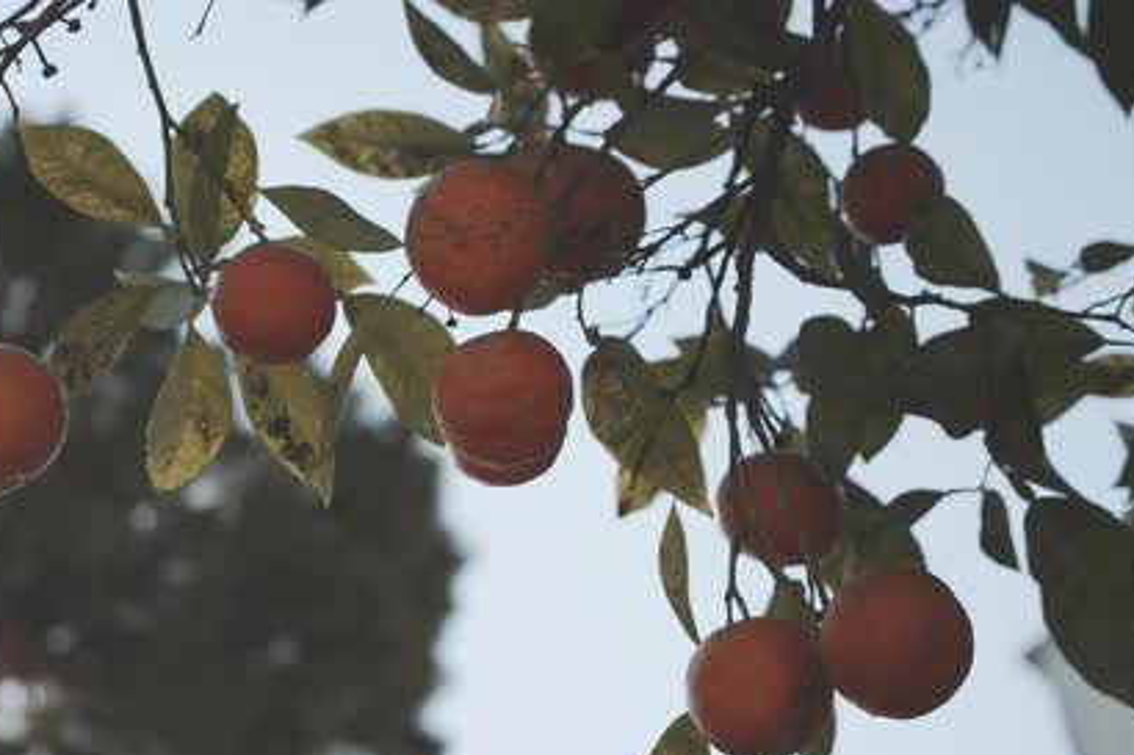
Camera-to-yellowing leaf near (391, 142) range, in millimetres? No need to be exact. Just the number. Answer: 888
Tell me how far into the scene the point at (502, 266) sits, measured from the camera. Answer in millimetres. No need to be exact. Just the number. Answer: 741
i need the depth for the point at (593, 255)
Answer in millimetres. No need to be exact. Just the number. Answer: 804
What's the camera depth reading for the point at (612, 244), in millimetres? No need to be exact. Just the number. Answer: 802
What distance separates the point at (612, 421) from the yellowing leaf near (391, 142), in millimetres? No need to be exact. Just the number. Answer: 170
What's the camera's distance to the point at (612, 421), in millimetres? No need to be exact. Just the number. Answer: 838
